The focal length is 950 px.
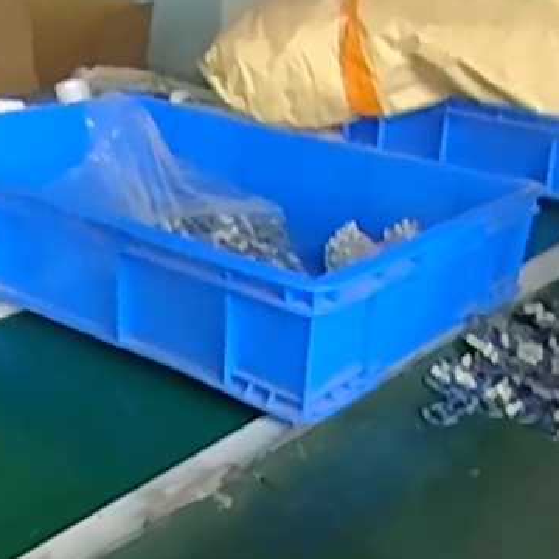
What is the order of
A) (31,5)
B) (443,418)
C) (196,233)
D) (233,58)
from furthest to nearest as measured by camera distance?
(31,5)
(233,58)
(196,233)
(443,418)

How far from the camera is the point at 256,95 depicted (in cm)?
137.4

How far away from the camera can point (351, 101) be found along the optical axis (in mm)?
1372

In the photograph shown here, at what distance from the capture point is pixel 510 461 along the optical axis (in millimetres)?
713

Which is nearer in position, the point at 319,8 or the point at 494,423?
the point at 494,423

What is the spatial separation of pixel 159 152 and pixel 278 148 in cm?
15.1

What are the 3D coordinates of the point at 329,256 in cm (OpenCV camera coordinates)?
(5.3, -2.4, 99.7)

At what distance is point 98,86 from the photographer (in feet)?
5.712

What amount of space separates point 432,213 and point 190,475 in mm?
490

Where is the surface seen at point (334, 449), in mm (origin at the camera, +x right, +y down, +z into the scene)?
(41, 125, 693)

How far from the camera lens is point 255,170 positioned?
3.516 feet

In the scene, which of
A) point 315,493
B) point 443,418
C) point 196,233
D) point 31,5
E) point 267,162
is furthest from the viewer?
point 31,5

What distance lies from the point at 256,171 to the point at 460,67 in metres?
0.435

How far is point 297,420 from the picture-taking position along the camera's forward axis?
71.4 centimetres

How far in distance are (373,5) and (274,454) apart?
0.836m

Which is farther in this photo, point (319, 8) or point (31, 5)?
point (31, 5)

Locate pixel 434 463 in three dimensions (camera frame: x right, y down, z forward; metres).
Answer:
(0.114, 0.135, 0.694)

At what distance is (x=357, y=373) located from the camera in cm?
75.9

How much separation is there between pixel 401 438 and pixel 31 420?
40.7 cm

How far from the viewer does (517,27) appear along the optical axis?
52.75 inches

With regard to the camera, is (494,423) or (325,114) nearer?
(494,423)

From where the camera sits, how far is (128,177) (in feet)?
3.156

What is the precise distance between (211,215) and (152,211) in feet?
0.204
